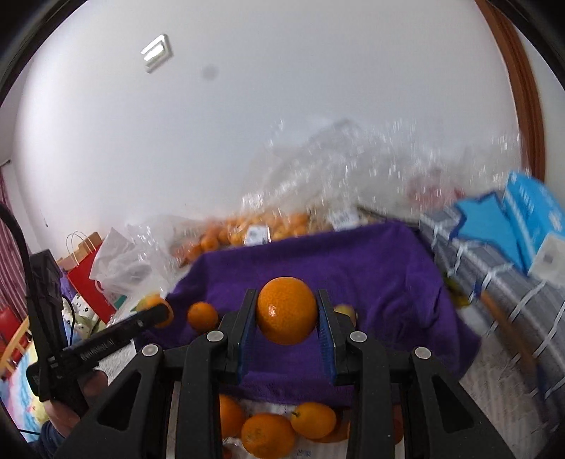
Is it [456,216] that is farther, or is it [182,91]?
[182,91]

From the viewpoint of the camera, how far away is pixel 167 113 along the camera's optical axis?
1.328 feet

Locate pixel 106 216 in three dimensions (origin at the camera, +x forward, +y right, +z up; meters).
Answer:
(0.652, -0.732, 0.094)

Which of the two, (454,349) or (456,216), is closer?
(454,349)

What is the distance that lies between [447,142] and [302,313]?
428 millimetres

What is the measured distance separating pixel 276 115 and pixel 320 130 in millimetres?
91

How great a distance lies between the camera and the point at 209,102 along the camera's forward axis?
14.90 inches

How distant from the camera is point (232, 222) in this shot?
45.0 centimetres

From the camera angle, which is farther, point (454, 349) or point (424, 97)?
point (424, 97)

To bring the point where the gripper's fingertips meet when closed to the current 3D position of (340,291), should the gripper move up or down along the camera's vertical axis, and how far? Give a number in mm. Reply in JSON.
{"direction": "down", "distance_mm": 23}

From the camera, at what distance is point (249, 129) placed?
0.398m

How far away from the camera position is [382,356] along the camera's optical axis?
0.065 m

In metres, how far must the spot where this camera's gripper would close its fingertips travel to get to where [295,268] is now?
0.177

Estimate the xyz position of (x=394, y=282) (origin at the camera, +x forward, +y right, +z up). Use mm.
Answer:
(217, 119, -47)

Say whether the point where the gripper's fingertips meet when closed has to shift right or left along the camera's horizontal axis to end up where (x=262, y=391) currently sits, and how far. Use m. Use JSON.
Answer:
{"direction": "left", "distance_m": 0.021}

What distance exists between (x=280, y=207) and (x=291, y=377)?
0.312 metres

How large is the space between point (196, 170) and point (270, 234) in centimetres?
26.8

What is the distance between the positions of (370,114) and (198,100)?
1.185 feet

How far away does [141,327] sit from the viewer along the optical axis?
0.157 meters

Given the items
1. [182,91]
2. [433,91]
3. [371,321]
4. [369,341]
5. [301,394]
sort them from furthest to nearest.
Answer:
[182,91]
[433,91]
[371,321]
[301,394]
[369,341]

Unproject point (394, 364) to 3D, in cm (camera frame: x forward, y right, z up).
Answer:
(6.4, 4.0, -4.6)

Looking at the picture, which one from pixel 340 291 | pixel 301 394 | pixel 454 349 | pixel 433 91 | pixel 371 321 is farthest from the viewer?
pixel 433 91

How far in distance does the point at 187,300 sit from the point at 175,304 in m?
0.021

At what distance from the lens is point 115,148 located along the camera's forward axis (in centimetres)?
47.8

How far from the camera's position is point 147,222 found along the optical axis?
338mm

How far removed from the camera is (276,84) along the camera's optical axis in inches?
13.35

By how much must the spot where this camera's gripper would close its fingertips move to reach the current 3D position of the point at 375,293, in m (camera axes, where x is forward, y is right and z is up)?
(0.088, 0.095, -0.021)
